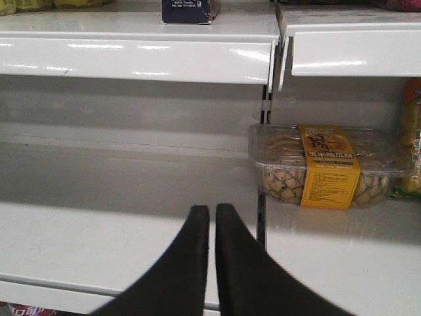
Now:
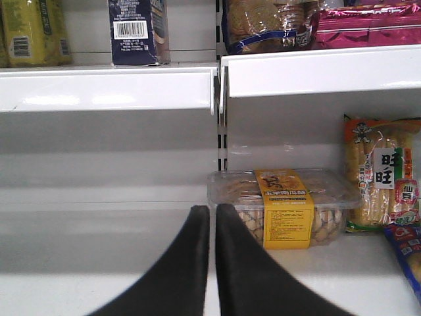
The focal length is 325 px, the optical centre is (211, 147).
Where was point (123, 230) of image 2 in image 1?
[164, 174]
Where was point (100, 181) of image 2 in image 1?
[143, 125]
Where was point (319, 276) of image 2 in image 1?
[356, 240]
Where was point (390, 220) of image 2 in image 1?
out of view
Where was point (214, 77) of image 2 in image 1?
[275, 47]
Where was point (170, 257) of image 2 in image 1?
on the gripper
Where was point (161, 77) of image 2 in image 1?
[217, 46]
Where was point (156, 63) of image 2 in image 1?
[209, 22]
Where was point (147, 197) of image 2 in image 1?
[188, 143]
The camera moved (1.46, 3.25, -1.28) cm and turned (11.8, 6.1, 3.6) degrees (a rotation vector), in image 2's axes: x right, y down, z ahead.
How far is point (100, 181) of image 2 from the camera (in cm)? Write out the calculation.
Same point in image 1: (143, 125)
Lens distortion: small
With the camera's turn undone = (143, 125) rotated by (-11.8, -6.1, -3.6) degrees = (106, 198)
Shift in y = 198 - 181 = 17 px
Pixels from centre = 198 - 147 = 51 px
Depth = (focal length × move down - pixels from centre × move ahead) / shift = (325 × 3.25 - 51 × (-1.28)) / 17 = (1056.25 - (-65.28)) / 17 = 1121.53 / 17 = 66.0 cm
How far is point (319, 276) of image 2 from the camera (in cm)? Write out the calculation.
Same point in image 1: (356, 240)
Lens distortion: small
With the camera's turn undone = (356, 240) rotated by (-11.8, -6.1, -3.6) degrees = (334, 303)
Shift in y = 303 - 276 = 27 px
Pixels from centre = 303 - 147 = 156 px
Depth = (focal length × move down - pixels from centre × move ahead) / shift = (325 × 3.25 - 156 × (-1.28)) / 27 = (1056.25 - (-199.68)) / 27 = 1255.93 / 27 = 46.5 cm
